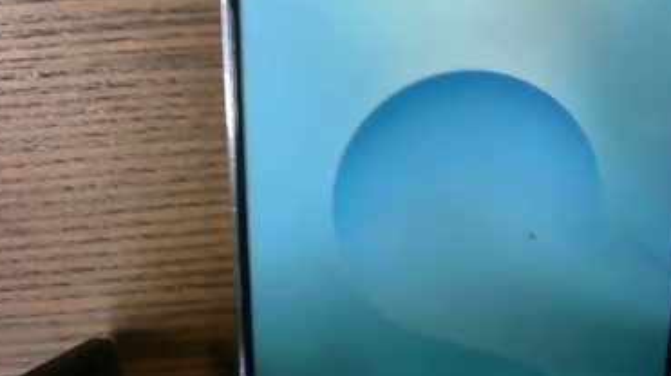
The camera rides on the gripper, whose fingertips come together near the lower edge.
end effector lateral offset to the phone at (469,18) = 0.010 m right.
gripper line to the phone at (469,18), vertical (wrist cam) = 0.054 m up.
